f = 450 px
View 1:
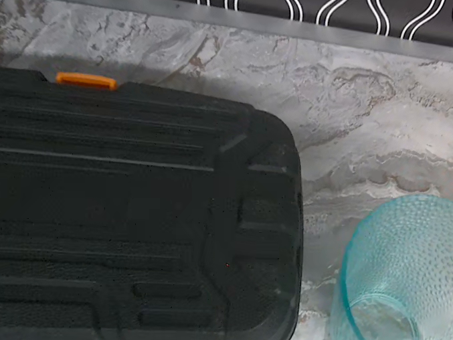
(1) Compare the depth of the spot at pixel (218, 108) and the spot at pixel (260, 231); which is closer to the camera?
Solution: The spot at pixel (260, 231) is nearer the lens.
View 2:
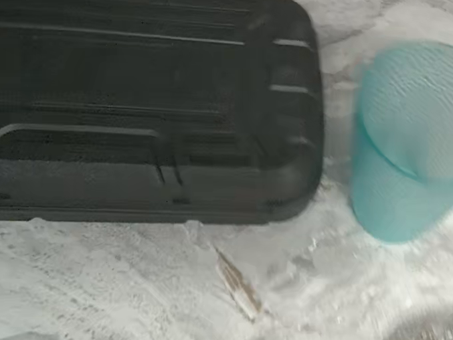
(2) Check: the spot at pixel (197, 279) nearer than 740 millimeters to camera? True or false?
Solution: True
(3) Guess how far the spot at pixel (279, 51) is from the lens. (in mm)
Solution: 288 millimeters.
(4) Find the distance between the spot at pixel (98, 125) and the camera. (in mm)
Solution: 279 millimeters.
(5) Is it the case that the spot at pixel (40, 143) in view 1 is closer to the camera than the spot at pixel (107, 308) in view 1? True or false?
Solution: False
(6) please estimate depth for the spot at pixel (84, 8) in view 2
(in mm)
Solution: Somewhere near 318 millimeters.
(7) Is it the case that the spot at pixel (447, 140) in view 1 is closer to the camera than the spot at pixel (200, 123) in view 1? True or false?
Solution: False
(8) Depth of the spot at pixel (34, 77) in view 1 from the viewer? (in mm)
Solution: 295 millimeters or so.
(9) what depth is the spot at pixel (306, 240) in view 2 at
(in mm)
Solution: About 302 millimeters.
